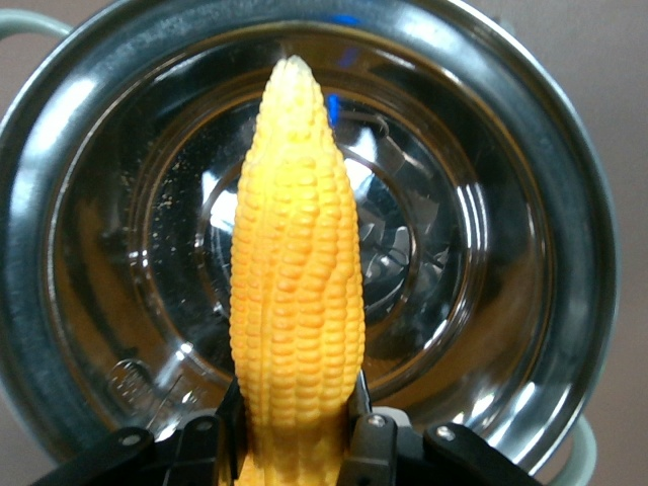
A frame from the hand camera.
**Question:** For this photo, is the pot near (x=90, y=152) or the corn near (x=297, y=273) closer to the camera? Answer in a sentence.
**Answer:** That's the corn.

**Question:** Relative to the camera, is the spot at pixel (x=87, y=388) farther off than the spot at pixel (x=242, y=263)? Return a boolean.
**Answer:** true

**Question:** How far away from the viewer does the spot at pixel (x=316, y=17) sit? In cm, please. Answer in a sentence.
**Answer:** It's 14.4 centimetres away.

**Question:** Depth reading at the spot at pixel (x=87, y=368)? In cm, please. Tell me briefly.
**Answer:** 18.2 centimetres from the camera.

